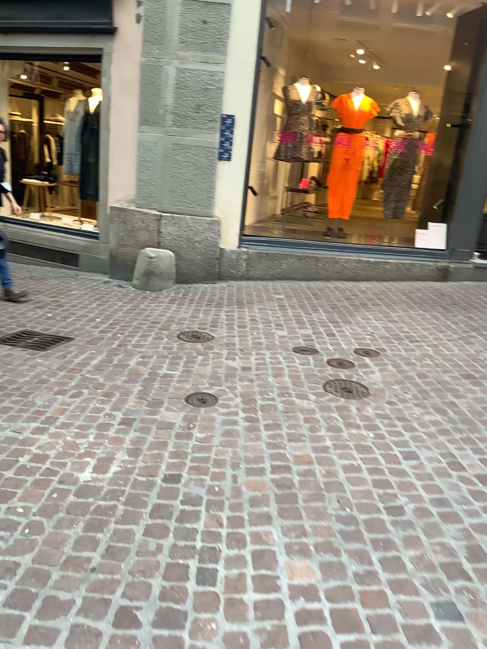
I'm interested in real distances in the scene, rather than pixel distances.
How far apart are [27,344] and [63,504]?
2.11 m

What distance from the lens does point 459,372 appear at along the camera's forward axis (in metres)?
3.76

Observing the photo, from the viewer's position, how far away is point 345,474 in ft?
8.17

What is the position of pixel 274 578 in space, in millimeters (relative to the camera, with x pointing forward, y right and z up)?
(1851, 108, -893)

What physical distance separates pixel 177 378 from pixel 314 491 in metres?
1.44

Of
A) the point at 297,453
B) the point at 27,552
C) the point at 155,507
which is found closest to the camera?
the point at 27,552

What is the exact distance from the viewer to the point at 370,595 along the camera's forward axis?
5.89ft

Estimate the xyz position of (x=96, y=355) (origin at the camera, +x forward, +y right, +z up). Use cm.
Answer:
(386, -104, -27)

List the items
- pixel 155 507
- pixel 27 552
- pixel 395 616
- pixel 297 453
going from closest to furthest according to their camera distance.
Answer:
pixel 395 616, pixel 27 552, pixel 155 507, pixel 297 453

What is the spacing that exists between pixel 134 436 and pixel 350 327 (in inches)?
96.2

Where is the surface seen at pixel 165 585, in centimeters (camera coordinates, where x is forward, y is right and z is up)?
(179, -26, -89)

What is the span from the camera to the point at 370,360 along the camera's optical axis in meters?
3.94

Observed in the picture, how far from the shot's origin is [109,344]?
4.06m

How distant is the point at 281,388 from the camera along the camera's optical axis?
3.44m

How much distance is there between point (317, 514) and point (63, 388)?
182 centimetres

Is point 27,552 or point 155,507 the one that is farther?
point 155,507

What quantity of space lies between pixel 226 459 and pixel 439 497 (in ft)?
3.17

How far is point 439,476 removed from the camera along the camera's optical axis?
250cm

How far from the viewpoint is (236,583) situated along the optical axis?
1818 millimetres

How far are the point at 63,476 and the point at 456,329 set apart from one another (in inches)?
138

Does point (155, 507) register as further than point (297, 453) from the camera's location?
No

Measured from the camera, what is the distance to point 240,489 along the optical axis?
234 cm
